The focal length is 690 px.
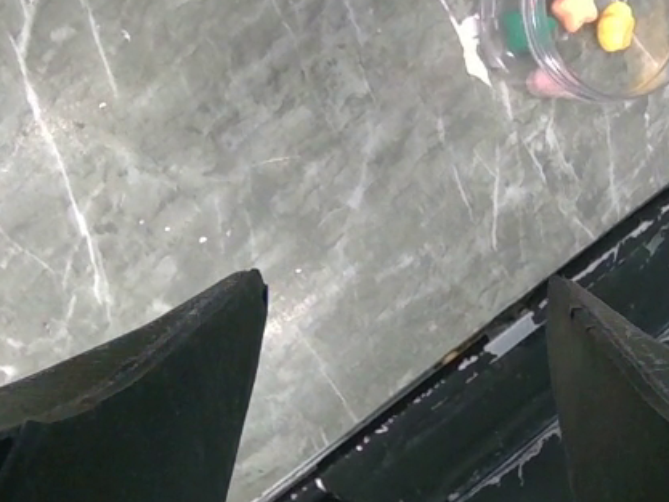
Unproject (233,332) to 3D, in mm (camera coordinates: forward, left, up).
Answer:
(132, 18, -15)

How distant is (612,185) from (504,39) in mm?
98

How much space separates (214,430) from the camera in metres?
0.123

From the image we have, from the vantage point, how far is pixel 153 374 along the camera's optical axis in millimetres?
97

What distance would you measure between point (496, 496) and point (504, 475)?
0.040ft

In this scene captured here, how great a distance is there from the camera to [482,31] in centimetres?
31.6

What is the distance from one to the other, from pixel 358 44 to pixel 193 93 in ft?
0.245

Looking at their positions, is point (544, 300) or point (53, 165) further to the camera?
point (544, 300)

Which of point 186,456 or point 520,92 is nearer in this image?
point 186,456

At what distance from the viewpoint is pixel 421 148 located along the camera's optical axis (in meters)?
0.323

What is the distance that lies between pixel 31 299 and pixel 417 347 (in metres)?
0.172

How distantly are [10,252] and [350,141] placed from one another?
0.146 metres

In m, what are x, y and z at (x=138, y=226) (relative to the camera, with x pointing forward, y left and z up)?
(0.306, 0.081, 0.011)

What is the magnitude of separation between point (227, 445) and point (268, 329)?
19.7 cm

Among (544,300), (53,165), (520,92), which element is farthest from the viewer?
(544,300)

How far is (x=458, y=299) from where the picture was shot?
0.343 metres

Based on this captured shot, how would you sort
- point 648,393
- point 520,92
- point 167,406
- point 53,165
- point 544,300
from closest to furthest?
point 648,393 → point 167,406 → point 53,165 → point 520,92 → point 544,300

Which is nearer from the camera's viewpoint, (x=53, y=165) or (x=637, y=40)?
(x=53, y=165)

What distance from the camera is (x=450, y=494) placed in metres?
0.362

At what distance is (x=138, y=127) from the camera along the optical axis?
29.7 centimetres

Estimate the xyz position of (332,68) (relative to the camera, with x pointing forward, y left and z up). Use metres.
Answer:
(0.307, 0.000, 0.081)

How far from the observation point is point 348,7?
30.2 centimetres

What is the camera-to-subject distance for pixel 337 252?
32.6 cm
